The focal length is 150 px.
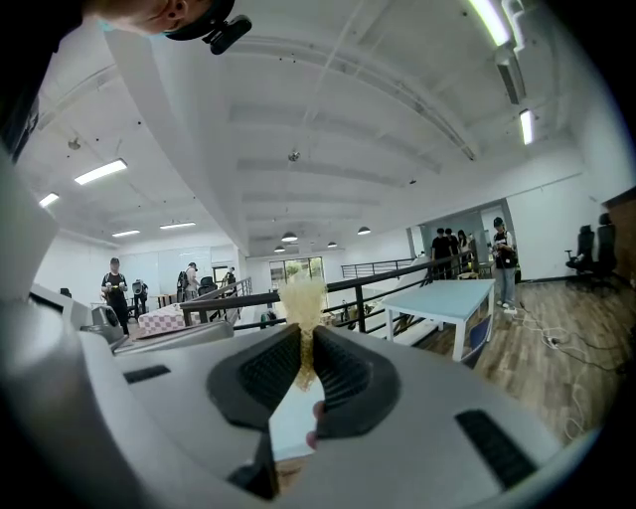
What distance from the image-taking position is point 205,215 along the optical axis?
168.91 inches

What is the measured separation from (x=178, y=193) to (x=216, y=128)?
3.020m

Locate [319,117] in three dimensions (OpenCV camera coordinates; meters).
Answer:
(0.171, -2.306, 2.022)

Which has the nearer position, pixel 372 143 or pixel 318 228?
pixel 372 143

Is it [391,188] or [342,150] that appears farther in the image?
[391,188]

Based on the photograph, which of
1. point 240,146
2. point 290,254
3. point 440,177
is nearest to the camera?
point 240,146

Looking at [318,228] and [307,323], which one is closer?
[307,323]

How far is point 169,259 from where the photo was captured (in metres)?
4.022

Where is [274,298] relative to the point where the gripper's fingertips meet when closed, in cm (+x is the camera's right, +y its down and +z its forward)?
(-26.4, 29.8, 102.4)

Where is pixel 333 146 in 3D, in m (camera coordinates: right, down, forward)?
(0.510, -2.285, 2.775)

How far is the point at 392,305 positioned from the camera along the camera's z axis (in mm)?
1250

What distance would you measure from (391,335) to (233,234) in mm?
3575

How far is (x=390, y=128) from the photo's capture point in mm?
2239

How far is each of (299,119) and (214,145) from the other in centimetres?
148.5

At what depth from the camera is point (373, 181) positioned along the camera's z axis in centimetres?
418.5

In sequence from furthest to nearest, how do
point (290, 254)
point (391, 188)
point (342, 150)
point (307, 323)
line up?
point (290, 254)
point (391, 188)
point (342, 150)
point (307, 323)

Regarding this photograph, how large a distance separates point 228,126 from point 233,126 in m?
0.085

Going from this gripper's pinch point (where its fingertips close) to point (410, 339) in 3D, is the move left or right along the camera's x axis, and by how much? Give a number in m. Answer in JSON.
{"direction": "right", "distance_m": 1.292}

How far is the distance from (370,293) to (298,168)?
195.78 inches

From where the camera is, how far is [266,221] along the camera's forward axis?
5.584m

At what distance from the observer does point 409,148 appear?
9.156ft

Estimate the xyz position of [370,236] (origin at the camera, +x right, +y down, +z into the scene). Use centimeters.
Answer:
(254.0, -74.7, 599.2)

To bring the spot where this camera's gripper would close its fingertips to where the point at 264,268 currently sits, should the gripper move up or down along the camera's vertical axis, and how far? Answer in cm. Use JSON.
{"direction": "down", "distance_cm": 63.9}

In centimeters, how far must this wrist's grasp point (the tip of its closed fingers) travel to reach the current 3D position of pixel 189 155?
151.8

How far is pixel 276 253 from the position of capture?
22.875 feet

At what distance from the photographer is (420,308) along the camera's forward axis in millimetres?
1008

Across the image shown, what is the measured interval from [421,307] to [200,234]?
19.801ft
